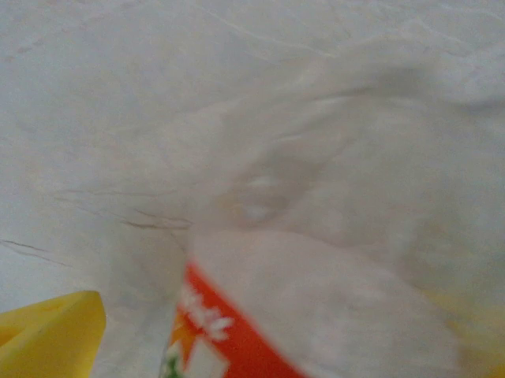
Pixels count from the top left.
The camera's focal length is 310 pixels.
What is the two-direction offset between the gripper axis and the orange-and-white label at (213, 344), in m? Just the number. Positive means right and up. (-0.011, -0.006)
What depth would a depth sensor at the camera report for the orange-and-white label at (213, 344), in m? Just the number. 0.088
